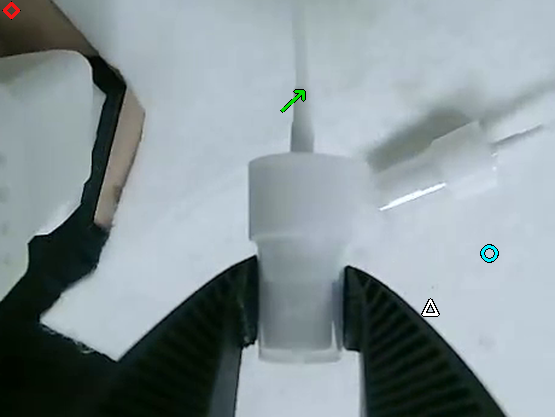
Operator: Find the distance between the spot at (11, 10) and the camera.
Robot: 21.1 cm
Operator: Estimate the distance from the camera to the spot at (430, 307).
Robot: 21.7 cm
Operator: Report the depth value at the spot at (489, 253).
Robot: 20.3 cm
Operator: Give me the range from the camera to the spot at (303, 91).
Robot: 18.9 cm
